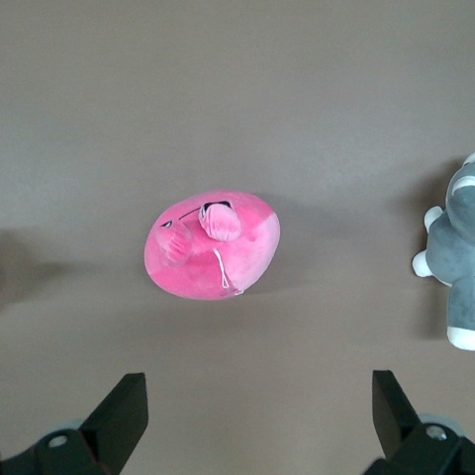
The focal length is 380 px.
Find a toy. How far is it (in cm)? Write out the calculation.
Pixel: (211, 244)
Edge pixels: (145, 244), (277, 244)
Span in pixels = 277 - 145 = 132 px
Physical span ≈ 16.9 cm
Distance from the camera = focal length × physical span / span in pixels = 380 × 16.9 / 132 = 48.7 cm
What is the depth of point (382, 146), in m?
0.59
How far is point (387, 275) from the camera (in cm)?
61.1
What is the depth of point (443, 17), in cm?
57.4
